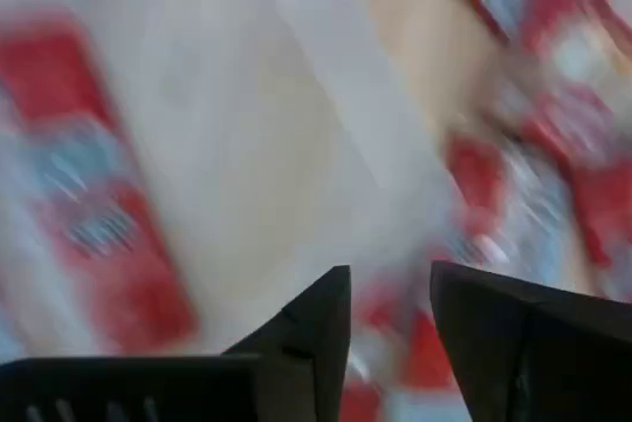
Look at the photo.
Input: Question for the scene: gripper goes 100 millimeters ahead in its facing direction — is the popcorn bag @ <76, 258> still beyond it?
Output: no
Input: The popcorn bag @ <76, 258>, left of the hand or right of it? Tell me briefly.
Output: Easy: left.
